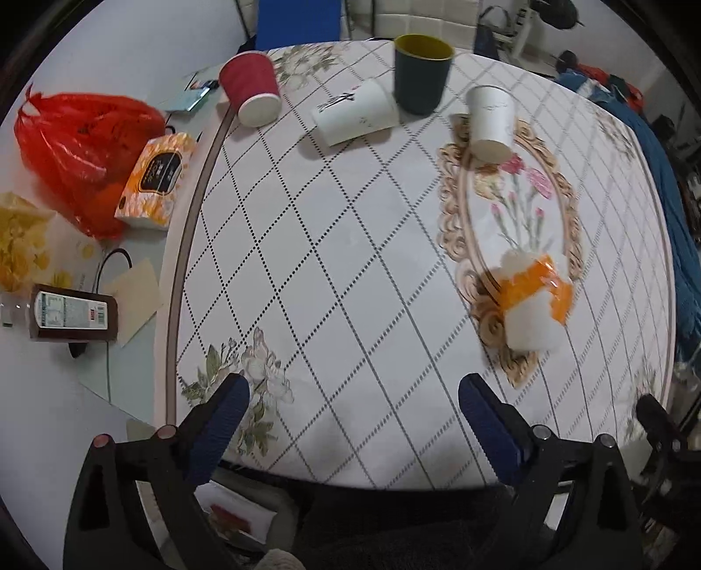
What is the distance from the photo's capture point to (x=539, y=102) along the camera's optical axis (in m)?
0.280

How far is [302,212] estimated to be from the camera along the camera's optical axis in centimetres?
28.3

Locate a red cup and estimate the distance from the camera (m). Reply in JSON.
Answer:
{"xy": [254, 88], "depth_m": 0.247}

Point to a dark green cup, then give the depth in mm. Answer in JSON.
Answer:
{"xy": [420, 73], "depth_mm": 211}

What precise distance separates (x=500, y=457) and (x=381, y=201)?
0.263m

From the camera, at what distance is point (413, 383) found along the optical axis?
0.252m

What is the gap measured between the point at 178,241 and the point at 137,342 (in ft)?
0.504

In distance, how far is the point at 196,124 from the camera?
32.3 centimetres

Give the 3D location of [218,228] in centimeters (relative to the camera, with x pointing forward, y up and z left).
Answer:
(29.0, 8.3, 16.2)

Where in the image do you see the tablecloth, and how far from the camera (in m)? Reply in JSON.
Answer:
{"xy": [350, 262], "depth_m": 0.272}

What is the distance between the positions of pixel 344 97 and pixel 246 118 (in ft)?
0.449

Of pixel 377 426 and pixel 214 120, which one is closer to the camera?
pixel 377 426

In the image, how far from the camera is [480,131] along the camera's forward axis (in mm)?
234

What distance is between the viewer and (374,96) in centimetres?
22.8

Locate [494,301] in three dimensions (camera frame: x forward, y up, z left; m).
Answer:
(0.255, -0.005, -0.150)

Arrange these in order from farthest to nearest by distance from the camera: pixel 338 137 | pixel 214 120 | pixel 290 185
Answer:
pixel 214 120 > pixel 290 185 > pixel 338 137

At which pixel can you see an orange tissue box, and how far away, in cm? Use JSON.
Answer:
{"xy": [156, 182], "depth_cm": 25.3}

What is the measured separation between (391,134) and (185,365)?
380 millimetres

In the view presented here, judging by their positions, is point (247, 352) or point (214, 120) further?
point (214, 120)

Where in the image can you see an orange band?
(520, 289)

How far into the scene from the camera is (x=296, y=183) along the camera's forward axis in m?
0.288

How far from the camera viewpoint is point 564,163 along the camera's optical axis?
0.266 meters

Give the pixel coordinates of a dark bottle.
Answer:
(72,311)
